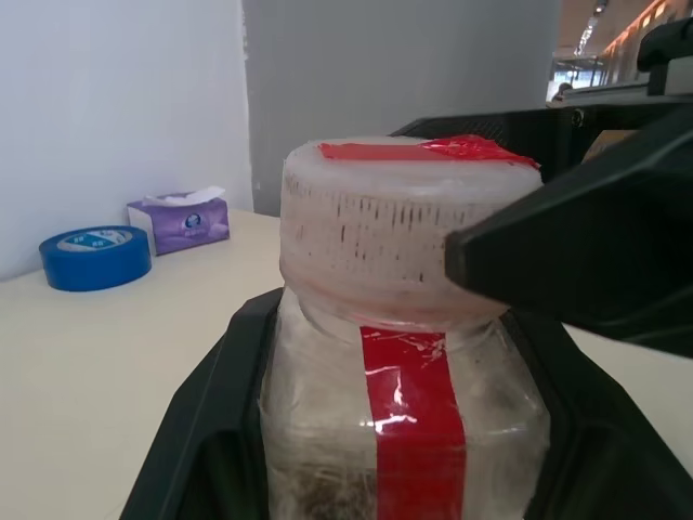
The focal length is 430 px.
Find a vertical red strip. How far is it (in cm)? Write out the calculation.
Location: (417, 423)
Edges: (374, 426), (461, 419)
Size in the image = √((461 − 374)² + (426 − 419)²) = 87 px
Actual size ≈ 1.2 cm
Distance from the camera = focal length × actual size / size in the image = 430 × 1.2 / 87 = 5.9 cm
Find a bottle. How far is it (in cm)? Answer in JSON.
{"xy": [453, 441], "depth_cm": 5.7}
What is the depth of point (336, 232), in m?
0.060
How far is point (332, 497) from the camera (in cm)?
6.0
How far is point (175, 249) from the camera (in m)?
0.656
